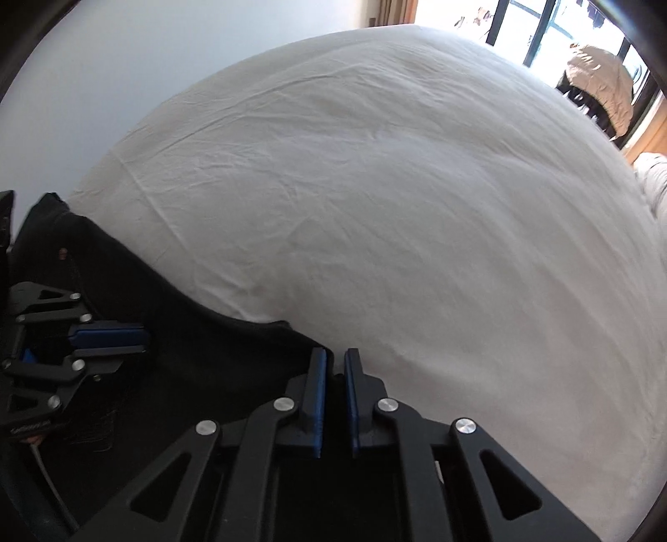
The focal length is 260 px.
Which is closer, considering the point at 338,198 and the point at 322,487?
the point at 322,487

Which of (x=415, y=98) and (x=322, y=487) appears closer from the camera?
(x=322, y=487)

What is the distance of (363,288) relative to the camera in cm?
14.7

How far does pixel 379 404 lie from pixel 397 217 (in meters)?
0.125

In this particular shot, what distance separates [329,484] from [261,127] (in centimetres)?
27.9

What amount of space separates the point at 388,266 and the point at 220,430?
125 mm

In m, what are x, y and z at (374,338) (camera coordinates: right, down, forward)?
(0.022, 0.029, 0.137)

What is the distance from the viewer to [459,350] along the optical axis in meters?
0.136

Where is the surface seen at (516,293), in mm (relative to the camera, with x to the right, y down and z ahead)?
(131, 5, 150)

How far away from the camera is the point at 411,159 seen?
0.624 ft

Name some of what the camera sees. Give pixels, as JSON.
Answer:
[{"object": "bright window", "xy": [537, 29]}]

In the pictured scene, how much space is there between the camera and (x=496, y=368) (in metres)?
0.132

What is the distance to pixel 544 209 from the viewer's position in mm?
184

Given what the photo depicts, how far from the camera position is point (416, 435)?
0.065 meters

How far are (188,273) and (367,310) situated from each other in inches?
4.50

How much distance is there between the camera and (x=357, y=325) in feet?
0.458

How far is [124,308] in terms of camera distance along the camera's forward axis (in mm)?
141

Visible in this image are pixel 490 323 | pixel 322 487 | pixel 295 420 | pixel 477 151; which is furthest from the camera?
pixel 477 151
